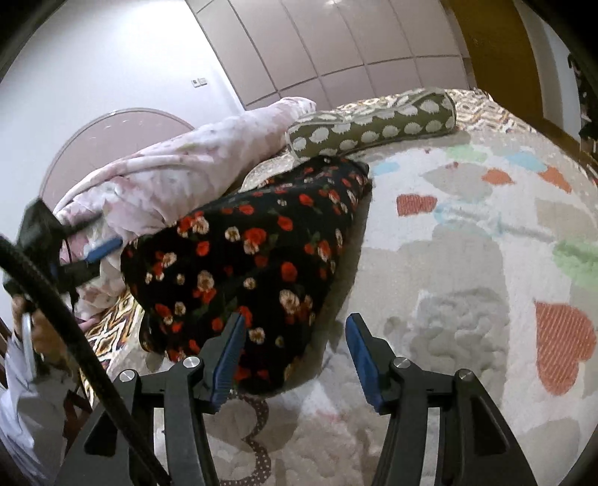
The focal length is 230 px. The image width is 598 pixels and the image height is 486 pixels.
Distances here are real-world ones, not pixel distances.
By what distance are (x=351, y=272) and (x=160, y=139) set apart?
160.6 cm

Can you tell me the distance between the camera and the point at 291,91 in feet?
5.557

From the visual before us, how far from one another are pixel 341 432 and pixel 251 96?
96.96 inches

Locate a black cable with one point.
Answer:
(75, 337)

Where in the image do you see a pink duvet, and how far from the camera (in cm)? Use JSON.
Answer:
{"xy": [179, 176], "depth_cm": 48.1}

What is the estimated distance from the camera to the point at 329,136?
43.8 centimetres

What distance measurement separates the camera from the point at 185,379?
2.44 inches

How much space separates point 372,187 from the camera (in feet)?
1.125

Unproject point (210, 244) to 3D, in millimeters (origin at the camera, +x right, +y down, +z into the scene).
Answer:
(-62, -10, 163)

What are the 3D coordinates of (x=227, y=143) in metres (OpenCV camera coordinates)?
(-0.186, -0.315, 0.560)

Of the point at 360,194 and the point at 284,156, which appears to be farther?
the point at 284,156

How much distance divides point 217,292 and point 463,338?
0.636 ft

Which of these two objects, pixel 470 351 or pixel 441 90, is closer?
pixel 470 351

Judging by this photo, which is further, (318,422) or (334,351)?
(334,351)

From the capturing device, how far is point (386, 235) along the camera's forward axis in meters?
0.255

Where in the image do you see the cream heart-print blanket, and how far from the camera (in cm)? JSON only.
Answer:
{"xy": [467, 262], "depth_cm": 17.9}

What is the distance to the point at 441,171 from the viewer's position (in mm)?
300

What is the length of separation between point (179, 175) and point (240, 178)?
0.203m

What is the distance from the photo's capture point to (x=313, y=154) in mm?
470

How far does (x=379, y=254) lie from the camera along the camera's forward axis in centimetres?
23.8
